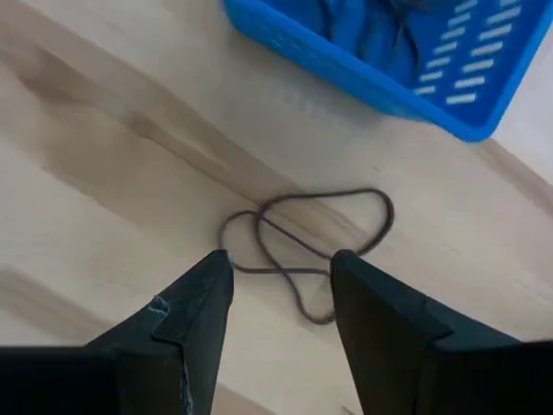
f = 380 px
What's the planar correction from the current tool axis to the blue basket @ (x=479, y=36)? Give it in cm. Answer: Move the gripper 8 centimetres to the right and 7 centimetres up.
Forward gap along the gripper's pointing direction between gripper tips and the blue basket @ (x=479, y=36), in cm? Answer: Approximately 7 centimetres.
